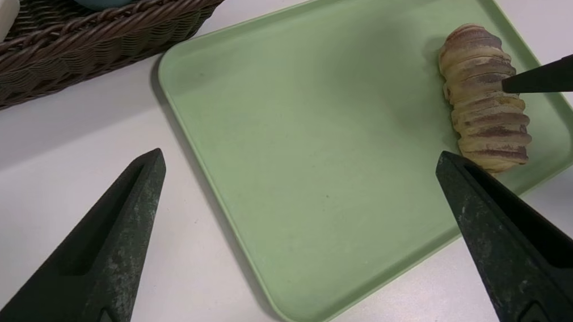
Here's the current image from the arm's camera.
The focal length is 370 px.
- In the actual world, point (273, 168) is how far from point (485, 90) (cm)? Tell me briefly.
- Looks like 20.9 centimeters.
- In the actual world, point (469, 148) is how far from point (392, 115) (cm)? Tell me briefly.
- Looks like 7.6 centimeters.
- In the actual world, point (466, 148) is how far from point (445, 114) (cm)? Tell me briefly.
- Looks like 4.5 centimeters.
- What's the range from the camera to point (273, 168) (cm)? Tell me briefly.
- 32.0 centimeters.
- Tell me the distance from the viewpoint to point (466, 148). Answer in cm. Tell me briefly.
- Looks like 34.8 centimeters.
